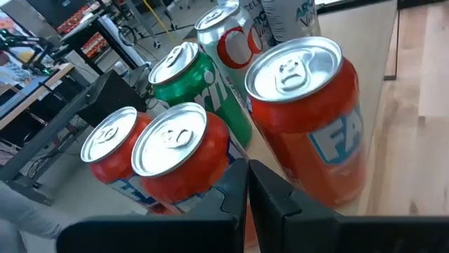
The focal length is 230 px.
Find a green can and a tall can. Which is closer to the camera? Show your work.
Green can: at (184, 77), depth ≈ 19.3 cm
Tall can: at (302, 81), depth ≈ 11.6 cm
Comparison: 11.6 < 19.3
Answer: tall can
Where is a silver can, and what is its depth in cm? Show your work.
Pixel: (290, 14)
Opposite edges: (268, 21), (316, 13)
Span in pixels = sqrt((316 - 268)^2 + (21 - 13)^2) = 49 px
Actual span ≈ 5.6 cm
Distance = focal length * actual span / span in pixels = 230 * 5.6 / 49 = 26.3 cm
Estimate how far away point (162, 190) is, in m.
0.126
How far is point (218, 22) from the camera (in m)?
0.226
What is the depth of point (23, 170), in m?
2.325
